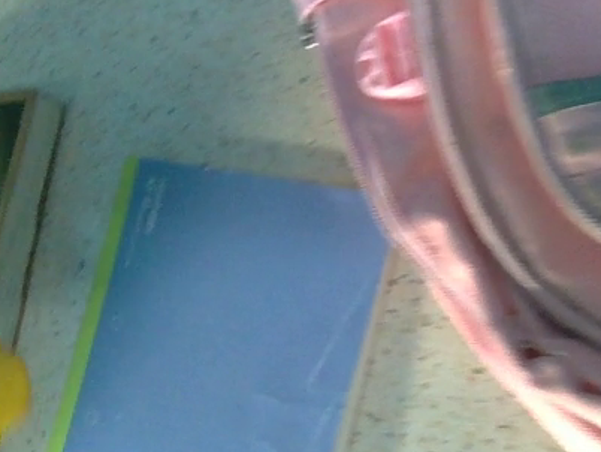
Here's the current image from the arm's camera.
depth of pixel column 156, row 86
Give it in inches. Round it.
12 in.
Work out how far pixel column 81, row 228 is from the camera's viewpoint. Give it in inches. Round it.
13 in.
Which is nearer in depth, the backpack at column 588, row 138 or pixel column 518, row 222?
The backpack at column 588, row 138.
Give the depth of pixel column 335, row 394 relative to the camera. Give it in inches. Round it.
9 in.
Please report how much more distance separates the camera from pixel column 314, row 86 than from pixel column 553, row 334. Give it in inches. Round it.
5 in.
